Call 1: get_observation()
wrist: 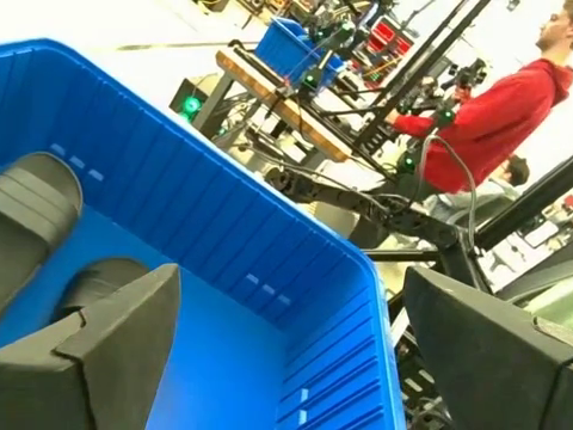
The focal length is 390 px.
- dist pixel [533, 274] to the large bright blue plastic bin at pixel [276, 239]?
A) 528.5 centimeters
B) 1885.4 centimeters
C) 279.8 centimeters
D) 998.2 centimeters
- C
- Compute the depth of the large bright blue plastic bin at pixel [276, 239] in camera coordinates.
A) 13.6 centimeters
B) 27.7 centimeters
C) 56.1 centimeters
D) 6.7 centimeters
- C
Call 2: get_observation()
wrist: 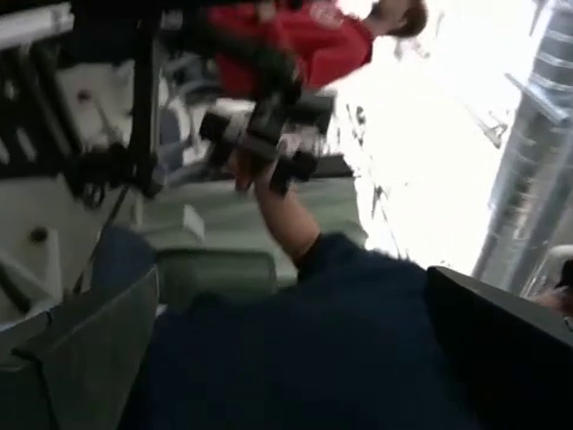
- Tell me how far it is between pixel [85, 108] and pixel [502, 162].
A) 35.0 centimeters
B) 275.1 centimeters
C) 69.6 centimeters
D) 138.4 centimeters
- B
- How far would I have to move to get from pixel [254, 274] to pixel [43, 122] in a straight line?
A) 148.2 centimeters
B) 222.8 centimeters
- A
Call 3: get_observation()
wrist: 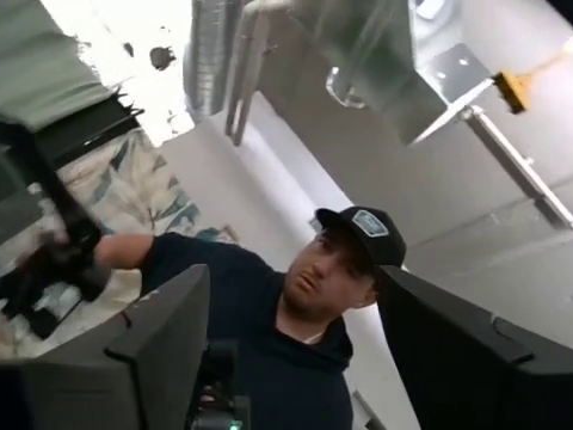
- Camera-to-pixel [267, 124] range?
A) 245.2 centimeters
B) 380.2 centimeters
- B
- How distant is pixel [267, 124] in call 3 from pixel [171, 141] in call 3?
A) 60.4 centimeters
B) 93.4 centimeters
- B
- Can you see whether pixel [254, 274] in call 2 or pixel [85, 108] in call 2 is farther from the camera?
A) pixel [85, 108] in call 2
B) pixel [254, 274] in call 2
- A
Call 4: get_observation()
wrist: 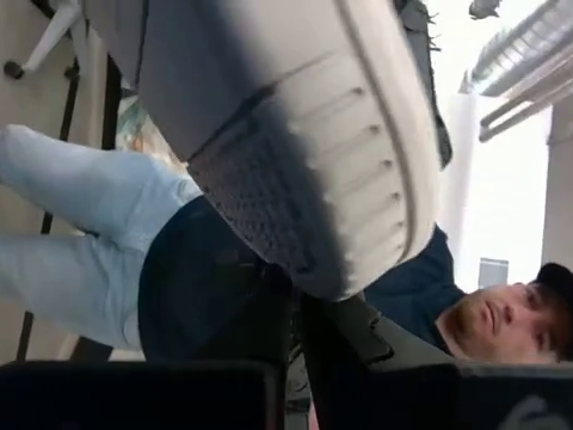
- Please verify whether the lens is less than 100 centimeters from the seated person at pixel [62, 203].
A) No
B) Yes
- B
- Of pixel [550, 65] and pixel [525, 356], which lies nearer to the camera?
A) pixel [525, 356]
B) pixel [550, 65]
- A
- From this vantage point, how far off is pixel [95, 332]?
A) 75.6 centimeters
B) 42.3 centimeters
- A
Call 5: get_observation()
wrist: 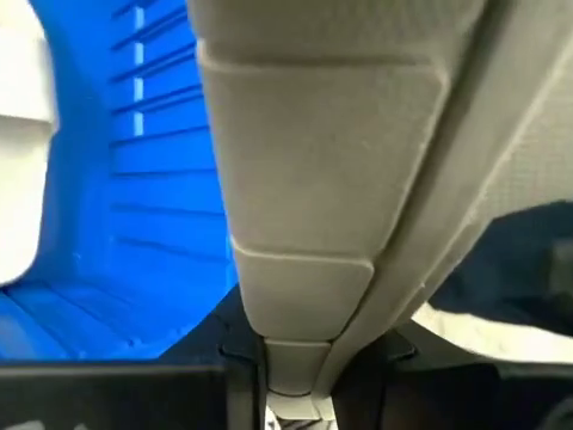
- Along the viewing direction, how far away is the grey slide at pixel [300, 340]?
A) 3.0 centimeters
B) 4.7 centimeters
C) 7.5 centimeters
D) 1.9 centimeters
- C
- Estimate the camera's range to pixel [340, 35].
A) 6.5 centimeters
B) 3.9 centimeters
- B
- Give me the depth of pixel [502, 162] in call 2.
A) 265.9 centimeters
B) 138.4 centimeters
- A
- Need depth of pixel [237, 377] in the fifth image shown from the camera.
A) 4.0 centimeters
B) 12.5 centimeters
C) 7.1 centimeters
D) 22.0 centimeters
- A
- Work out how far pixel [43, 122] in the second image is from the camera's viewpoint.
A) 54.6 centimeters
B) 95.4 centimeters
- A
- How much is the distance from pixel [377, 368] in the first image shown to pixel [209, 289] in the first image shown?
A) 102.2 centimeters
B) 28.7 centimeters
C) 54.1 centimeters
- B
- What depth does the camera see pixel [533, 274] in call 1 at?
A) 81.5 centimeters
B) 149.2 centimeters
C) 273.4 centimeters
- C
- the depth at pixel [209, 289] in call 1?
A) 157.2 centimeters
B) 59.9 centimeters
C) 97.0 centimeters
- B
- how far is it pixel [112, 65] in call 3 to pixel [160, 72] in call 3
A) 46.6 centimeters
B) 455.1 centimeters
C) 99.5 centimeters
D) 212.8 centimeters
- A
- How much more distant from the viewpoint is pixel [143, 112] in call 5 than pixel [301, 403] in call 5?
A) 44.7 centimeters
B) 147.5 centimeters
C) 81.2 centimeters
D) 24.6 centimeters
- D
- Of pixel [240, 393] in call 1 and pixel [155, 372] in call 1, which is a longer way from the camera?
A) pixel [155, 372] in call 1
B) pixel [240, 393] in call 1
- B
